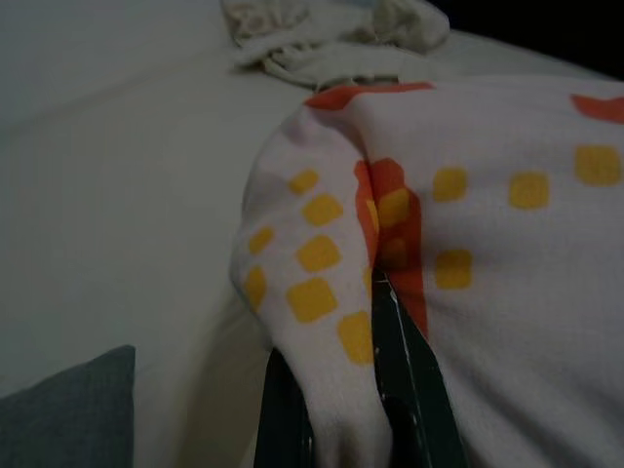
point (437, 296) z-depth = 8.9 cm
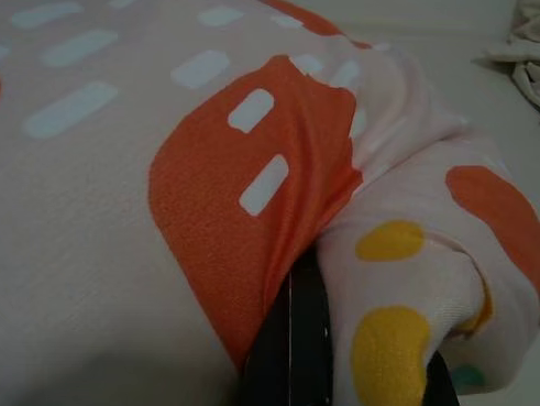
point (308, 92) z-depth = 10.4 cm
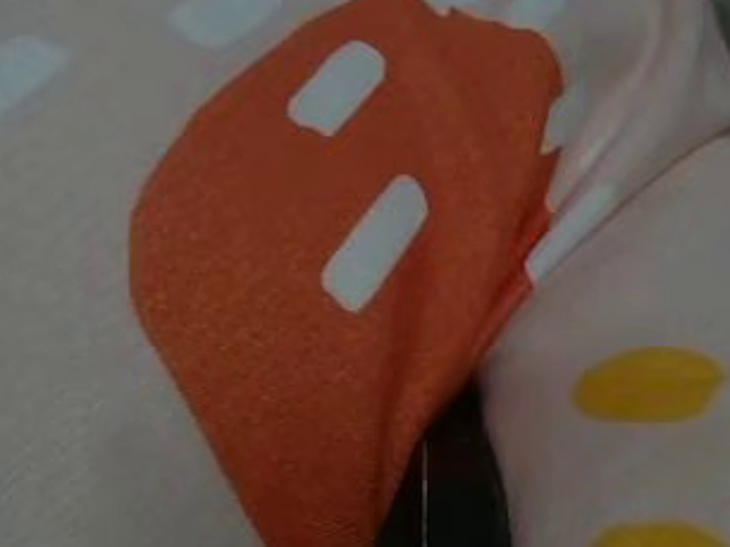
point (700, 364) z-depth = 8.5 cm
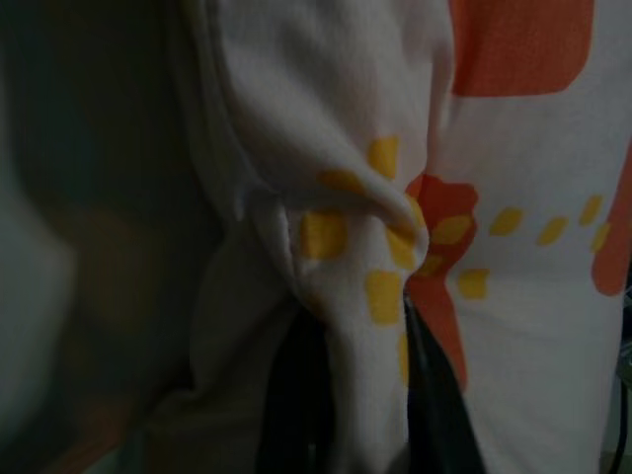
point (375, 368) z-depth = 7.0 cm
